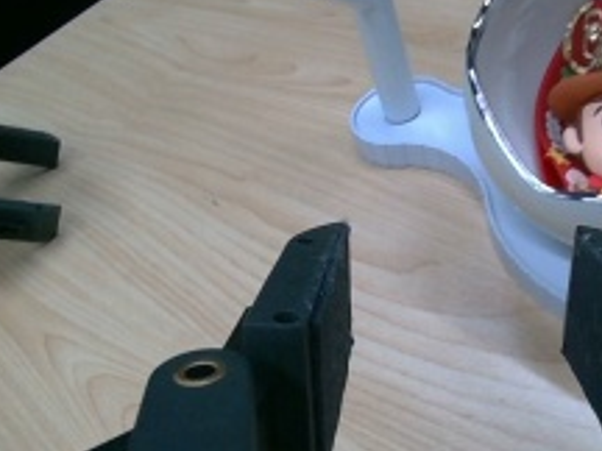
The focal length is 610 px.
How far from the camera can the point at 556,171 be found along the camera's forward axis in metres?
0.228

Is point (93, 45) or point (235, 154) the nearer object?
point (235, 154)

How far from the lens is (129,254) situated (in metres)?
0.350

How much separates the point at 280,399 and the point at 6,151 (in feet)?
1.301

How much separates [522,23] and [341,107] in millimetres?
155

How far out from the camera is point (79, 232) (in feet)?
1.247

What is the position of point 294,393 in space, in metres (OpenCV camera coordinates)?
(-0.001, 0.022, 0.078)

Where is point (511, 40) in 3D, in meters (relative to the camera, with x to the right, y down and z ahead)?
(0.082, -0.073, 0.230)

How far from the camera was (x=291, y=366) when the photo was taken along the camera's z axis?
7.7cm

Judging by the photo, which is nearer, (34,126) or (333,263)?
(333,263)

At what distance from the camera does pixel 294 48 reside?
0.440 m

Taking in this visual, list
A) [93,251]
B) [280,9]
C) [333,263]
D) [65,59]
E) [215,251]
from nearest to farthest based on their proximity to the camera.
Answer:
[333,263]
[215,251]
[93,251]
[280,9]
[65,59]

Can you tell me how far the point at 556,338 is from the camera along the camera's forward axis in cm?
22.0

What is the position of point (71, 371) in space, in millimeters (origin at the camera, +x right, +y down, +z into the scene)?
(-107, 70, 306)

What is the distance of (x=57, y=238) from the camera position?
1.262ft

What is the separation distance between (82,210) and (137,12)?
251 mm

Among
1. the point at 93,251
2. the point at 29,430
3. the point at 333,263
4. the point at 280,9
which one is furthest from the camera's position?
the point at 280,9

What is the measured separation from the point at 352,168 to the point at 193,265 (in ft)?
0.319

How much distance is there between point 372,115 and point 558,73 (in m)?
0.110

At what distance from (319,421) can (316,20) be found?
1.361 ft

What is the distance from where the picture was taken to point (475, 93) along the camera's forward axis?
198 mm

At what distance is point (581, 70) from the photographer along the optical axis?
0.246 meters

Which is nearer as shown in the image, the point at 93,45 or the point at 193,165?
the point at 193,165
